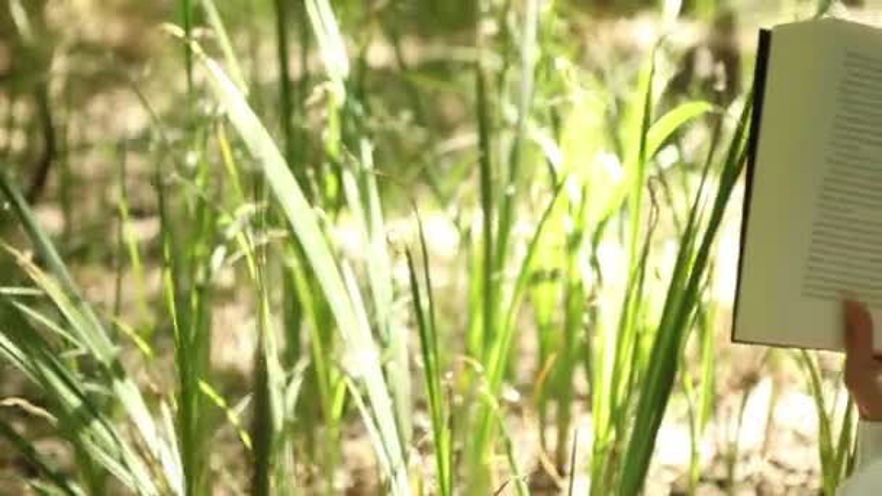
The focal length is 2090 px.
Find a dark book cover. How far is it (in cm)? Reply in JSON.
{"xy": [752, 151], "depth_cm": 145.0}
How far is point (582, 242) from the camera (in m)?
1.657
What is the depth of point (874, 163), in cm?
149.3
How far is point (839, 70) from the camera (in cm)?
147.3
